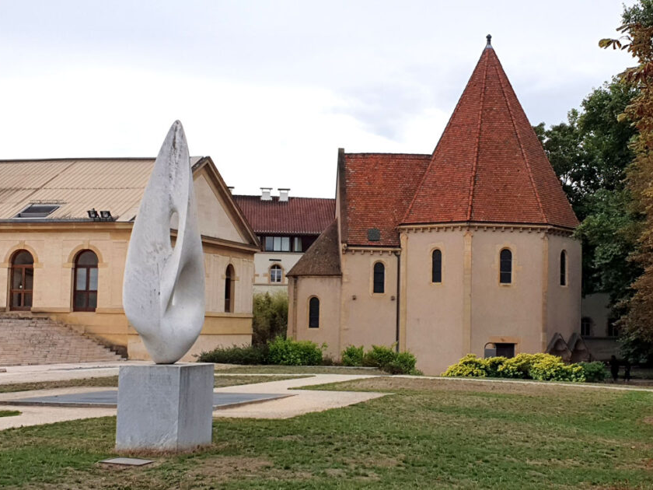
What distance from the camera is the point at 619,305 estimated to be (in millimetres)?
38885

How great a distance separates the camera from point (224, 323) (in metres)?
44.6

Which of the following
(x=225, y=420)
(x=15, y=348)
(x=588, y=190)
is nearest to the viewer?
(x=225, y=420)

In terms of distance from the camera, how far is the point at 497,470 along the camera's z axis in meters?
11.6

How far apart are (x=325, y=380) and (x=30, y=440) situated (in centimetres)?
1484

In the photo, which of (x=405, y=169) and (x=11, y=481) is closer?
(x=11, y=481)

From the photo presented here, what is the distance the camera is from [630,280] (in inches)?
1634

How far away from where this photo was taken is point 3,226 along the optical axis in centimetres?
3935

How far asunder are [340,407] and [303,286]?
28.3 meters

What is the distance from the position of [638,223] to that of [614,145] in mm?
8101

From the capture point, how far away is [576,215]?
50.7 m

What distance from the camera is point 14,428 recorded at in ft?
45.7

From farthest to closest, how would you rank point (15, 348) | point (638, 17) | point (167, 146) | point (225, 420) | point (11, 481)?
point (638, 17) > point (15, 348) > point (225, 420) > point (167, 146) > point (11, 481)

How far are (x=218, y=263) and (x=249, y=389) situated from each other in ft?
70.7

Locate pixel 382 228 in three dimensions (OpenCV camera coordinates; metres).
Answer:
(2.93, -0.87, 45.75)

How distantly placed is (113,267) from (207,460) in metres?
27.7

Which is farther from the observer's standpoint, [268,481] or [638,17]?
[638,17]

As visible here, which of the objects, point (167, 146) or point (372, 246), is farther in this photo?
point (372, 246)

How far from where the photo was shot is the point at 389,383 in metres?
26.2

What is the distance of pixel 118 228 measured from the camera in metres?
38.1

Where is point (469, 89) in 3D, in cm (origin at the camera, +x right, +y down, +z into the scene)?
(736, -804, 4545)

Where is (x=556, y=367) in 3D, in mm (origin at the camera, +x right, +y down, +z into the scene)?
(8315, 4417, 31735)

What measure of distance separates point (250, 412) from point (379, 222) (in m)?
29.5
